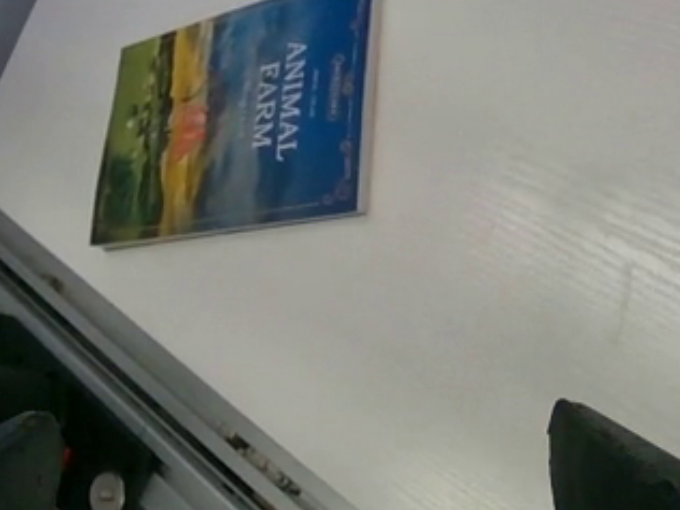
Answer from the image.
the surface at (244, 186) depth: 48.3 cm
the surface at (349, 252) / the surface at (237, 239) distance: 8.0 cm
camera-nearest of the surface at (164, 313) and the surface at (336, 470): the surface at (336, 470)
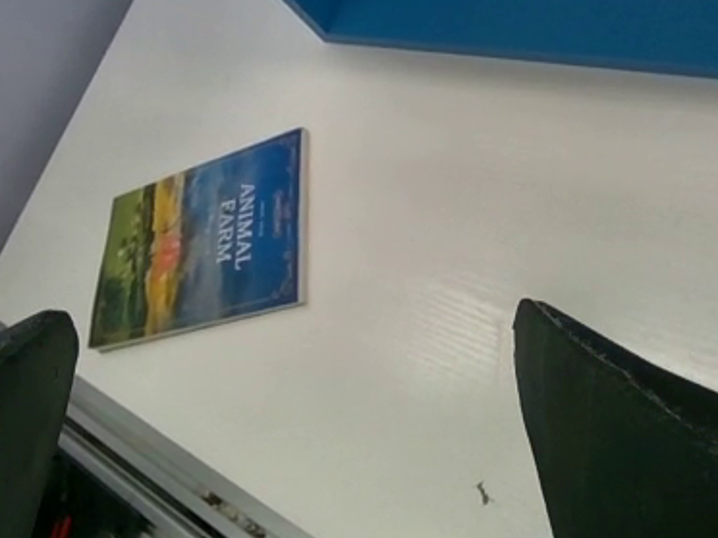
the surface at (35, 371) depth: 12.7 cm
the surface at (601, 68) / the surface at (45, 141) distance: 57.8 cm
camera-nearest of the surface at (45, 141) and the surface at (572, 103): the surface at (572, 103)
